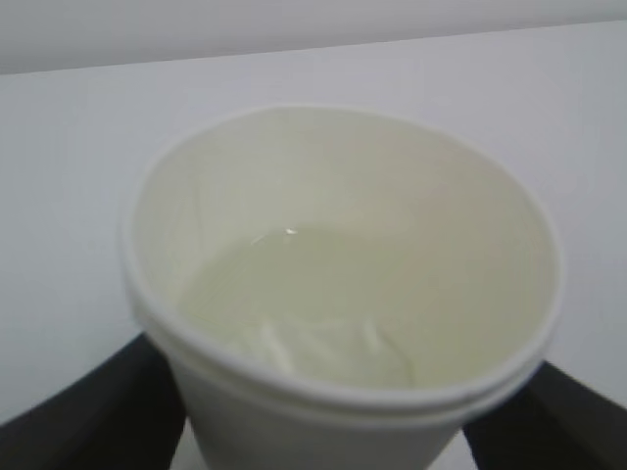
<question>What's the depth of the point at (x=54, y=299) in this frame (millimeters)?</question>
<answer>~161 millimeters</answer>
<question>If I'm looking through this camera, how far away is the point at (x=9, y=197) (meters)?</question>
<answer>~0.201 meters</answer>
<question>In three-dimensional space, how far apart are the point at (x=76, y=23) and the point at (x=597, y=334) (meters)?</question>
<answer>~0.338 meters</answer>
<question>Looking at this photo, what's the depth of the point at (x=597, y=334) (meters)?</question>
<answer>~0.169 meters</answer>
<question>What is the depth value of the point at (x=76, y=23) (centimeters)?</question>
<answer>~31.7 centimeters</answer>
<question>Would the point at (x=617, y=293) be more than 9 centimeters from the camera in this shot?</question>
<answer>yes</answer>
